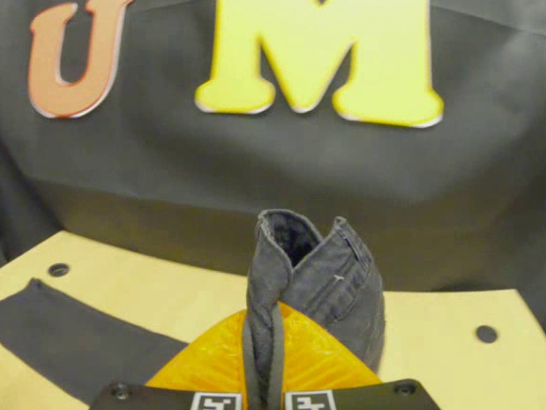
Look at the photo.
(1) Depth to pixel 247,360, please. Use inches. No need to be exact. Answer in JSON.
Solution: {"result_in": 4}
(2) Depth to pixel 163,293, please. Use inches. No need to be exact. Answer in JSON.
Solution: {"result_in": 24}
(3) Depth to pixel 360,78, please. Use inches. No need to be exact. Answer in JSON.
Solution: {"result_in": 18}
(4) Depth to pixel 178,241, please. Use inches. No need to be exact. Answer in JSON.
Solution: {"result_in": 28}
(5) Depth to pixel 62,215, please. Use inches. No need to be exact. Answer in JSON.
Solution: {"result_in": 28}
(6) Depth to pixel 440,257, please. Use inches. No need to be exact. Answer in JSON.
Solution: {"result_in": 23}
